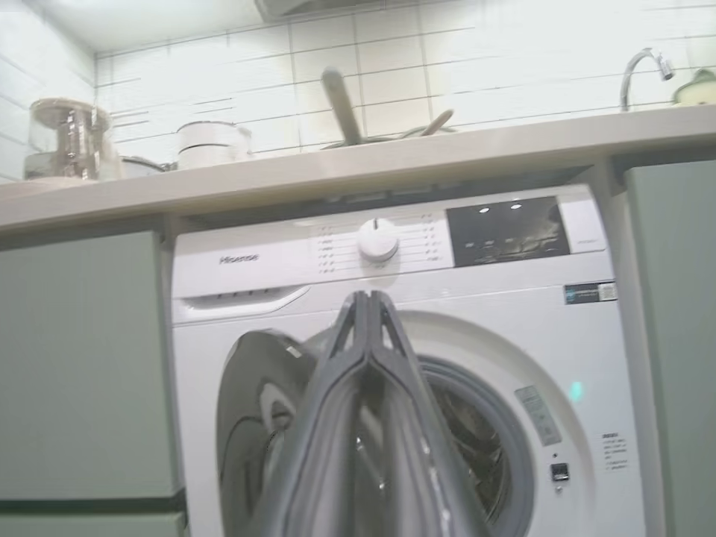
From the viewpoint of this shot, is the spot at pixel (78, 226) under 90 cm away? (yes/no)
Yes
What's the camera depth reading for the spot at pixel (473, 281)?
46.4 cm
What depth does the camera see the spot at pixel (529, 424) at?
46.8 cm
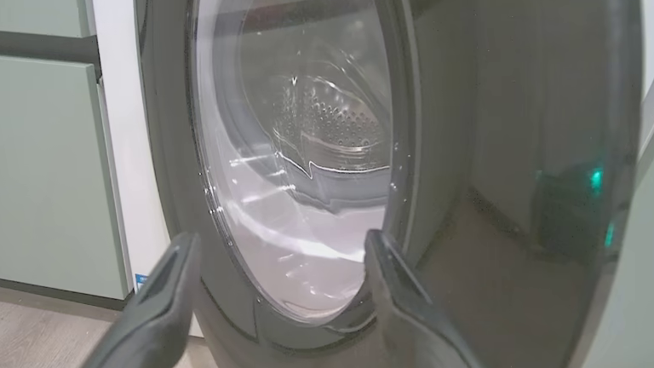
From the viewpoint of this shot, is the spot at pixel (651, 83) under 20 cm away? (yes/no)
No
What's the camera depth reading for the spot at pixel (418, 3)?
12.1 cm
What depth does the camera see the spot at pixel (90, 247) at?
62.2 cm
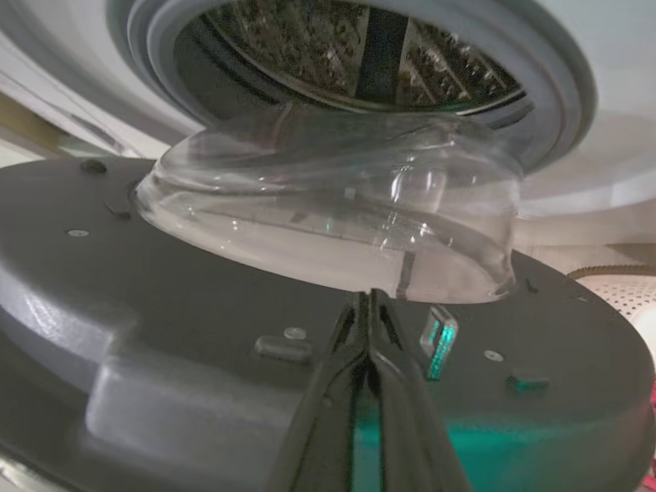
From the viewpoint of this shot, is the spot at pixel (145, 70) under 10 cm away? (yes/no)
No
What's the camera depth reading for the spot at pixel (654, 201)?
29.6 cm
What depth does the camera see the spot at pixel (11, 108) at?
40.5 cm
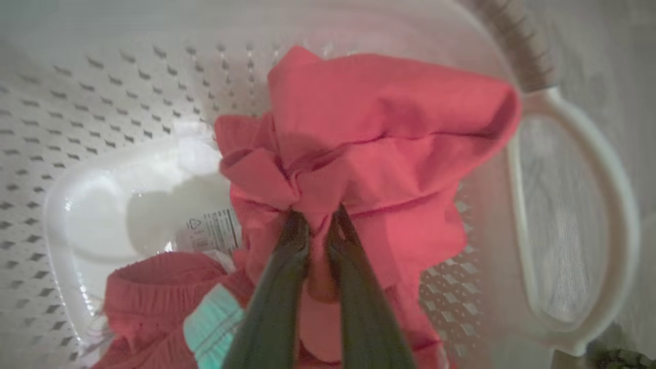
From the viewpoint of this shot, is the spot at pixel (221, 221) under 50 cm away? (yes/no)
Yes
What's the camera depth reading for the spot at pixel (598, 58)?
38.4 cm
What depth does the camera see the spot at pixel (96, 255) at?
19.2 cm
